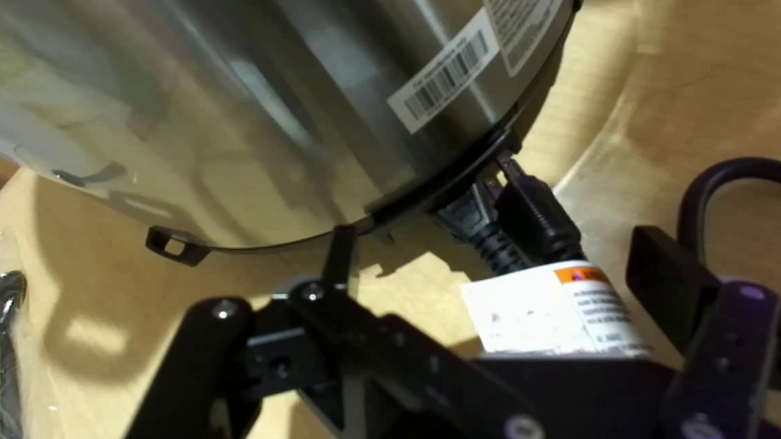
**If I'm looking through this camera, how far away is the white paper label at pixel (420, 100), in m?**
0.155

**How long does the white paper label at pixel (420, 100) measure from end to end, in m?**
0.040

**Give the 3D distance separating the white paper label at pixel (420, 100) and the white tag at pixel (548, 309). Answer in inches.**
2.9

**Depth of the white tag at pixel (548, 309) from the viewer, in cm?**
14.5

